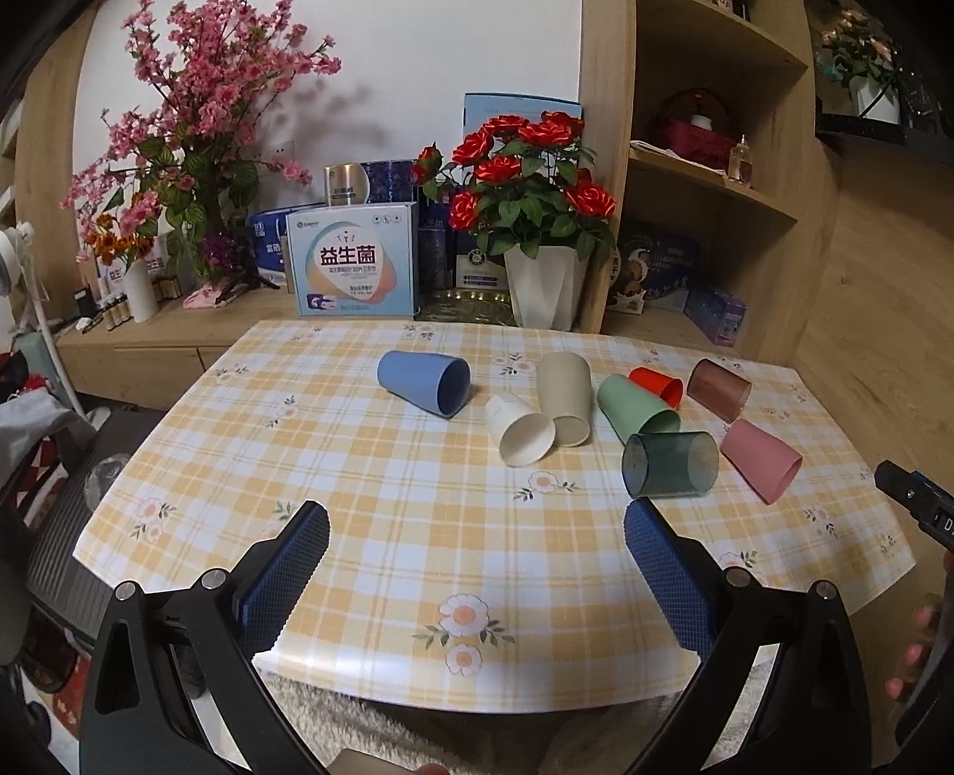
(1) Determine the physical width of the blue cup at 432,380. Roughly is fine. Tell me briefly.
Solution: Roughly 6 centimeters.
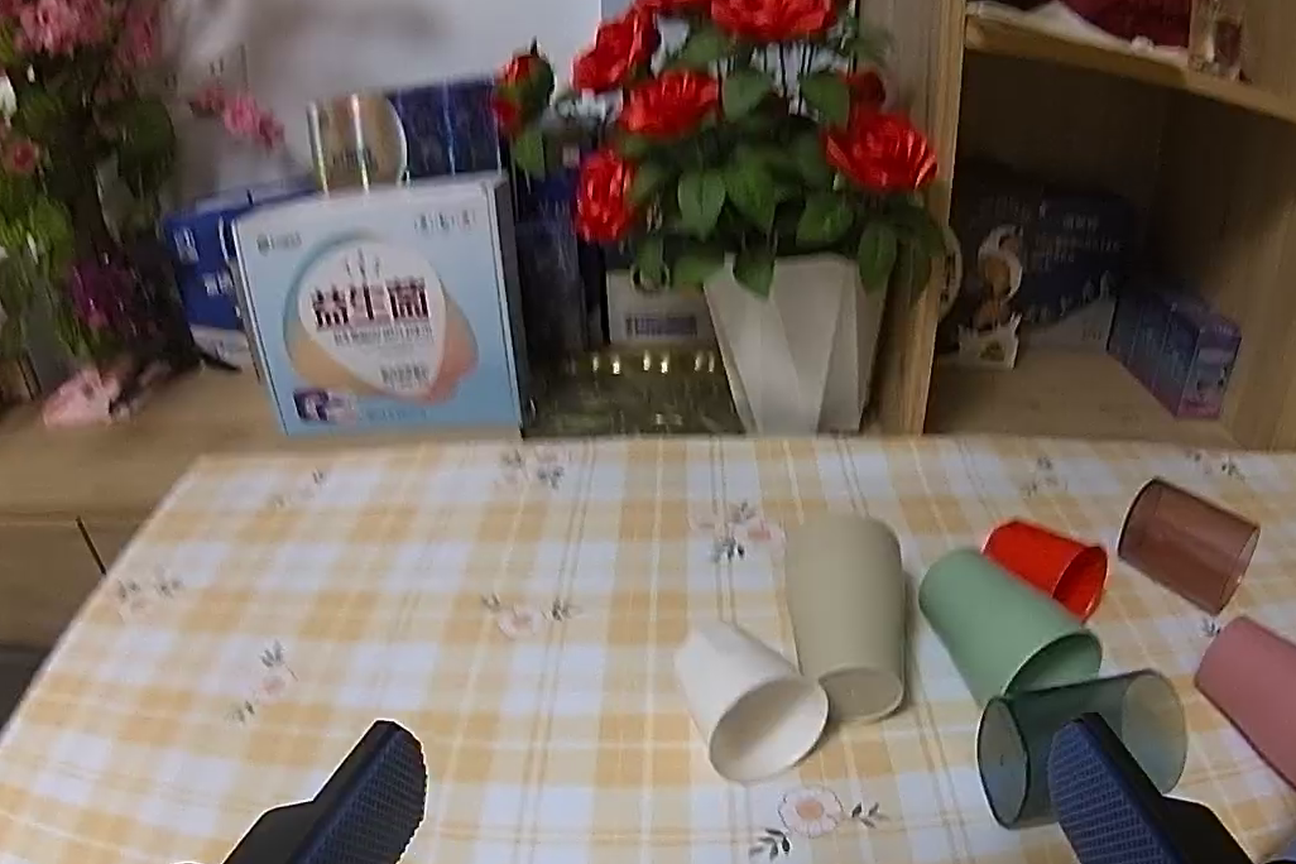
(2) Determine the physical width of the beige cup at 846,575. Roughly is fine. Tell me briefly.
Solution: Roughly 6 centimeters.
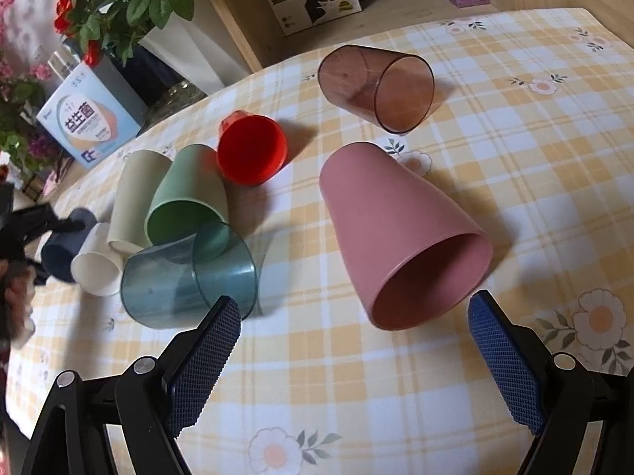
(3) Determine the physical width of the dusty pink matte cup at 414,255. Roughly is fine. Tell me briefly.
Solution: Roughly 6 centimeters.
